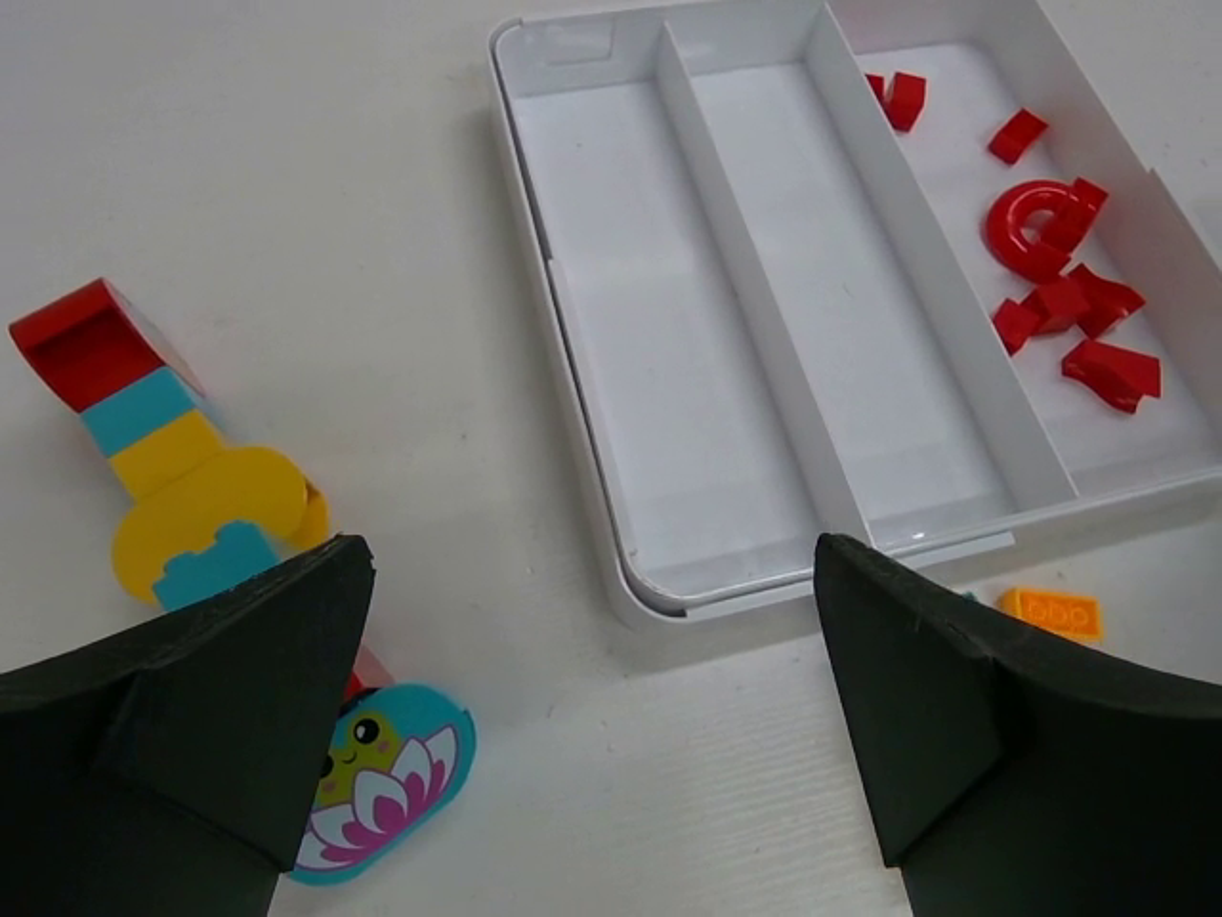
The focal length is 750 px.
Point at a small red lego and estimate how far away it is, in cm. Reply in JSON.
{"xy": [1024, 128], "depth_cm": 35.7}
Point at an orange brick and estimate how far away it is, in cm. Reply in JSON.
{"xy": [1072, 616], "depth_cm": 27.4}
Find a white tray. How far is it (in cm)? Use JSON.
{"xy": [783, 373], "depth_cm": 29.2}
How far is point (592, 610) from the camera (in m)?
0.273
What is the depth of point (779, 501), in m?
0.285
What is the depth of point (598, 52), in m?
0.345
